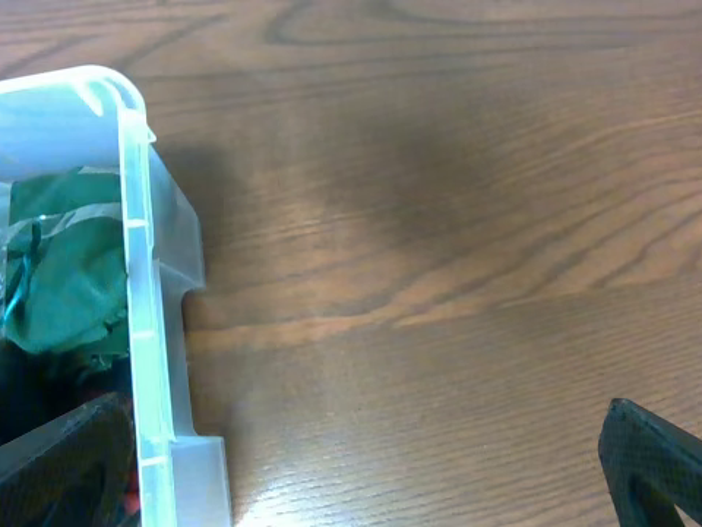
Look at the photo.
Question: Approach-axis distance from fingertips to the container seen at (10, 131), please. [m]
Answer: 0.177

Question: Identify whether the container is left or right of the gripper in the image.
Answer: left

Question: How far is the container from the tool's pointing line, up or down, in the wrist camera image? [m] Use signs: + is up.
Answer: +0.031

